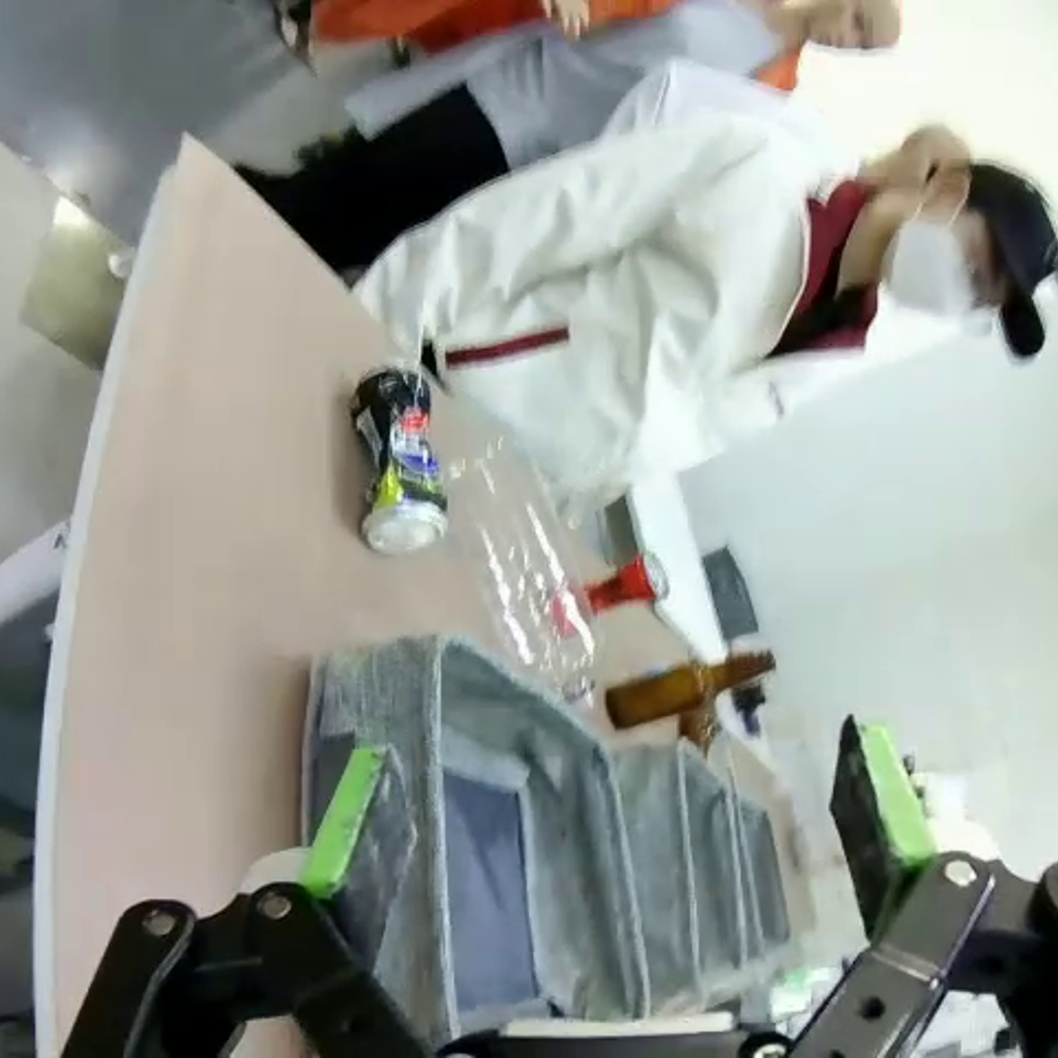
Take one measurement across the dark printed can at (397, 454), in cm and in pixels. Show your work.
True size ~ 12.9 cm
Edge pixels: (390, 370), (407, 552)
Size in the image = sqrt((407 - 390)**2 + (552 - 370)**2) = 183 px
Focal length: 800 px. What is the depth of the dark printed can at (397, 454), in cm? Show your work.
Distance from the camera = focal length * true size / size in the image = 800 * 12.9 / 183 = 56.4 cm
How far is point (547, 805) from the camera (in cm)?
58.9
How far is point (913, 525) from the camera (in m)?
3.210
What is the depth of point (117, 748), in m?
0.292
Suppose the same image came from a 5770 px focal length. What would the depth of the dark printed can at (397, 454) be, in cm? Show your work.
Distance from the camera = focal length * true size / size in the image = 5770 * 12.9 / 183 = 406.7 cm
